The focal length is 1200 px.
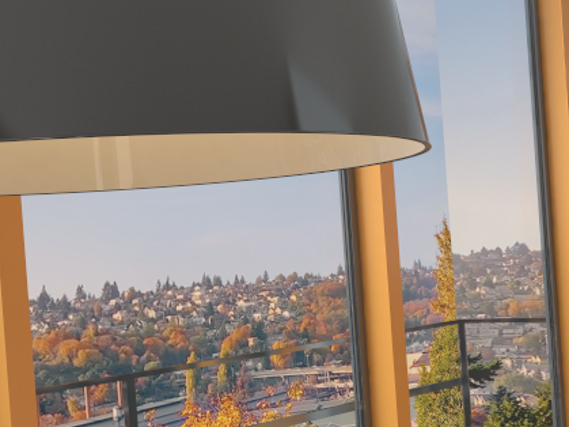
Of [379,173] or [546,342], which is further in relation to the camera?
[546,342]

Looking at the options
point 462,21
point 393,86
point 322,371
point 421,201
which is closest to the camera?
point 393,86

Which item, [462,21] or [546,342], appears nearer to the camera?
[462,21]

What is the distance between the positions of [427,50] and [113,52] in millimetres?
6052

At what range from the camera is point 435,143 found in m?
6.69

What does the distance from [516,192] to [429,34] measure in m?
1.20

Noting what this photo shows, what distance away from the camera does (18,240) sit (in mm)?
4411

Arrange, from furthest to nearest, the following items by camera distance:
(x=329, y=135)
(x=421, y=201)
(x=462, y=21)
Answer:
(x=462, y=21) > (x=421, y=201) > (x=329, y=135)

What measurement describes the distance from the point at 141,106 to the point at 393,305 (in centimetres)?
529

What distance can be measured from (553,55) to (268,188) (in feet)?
8.84

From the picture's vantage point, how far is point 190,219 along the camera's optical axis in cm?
529

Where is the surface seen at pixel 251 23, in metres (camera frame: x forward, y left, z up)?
(0.80, 0.02, 0.12)

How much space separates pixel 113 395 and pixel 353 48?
4.20m

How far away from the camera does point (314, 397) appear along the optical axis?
5.79 m

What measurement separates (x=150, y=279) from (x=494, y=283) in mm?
2651

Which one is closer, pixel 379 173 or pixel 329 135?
pixel 329 135

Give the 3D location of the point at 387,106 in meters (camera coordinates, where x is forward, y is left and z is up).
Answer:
(0.88, -0.08, 0.08)

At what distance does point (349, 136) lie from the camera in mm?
1181

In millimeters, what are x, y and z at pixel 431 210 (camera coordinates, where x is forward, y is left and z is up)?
(6614, -811, 19)

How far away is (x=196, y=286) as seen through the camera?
5.29 metres

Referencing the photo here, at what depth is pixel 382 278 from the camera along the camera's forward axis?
5.99 metres

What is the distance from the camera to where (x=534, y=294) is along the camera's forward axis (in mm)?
7361

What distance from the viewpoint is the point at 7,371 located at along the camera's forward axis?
170 inches
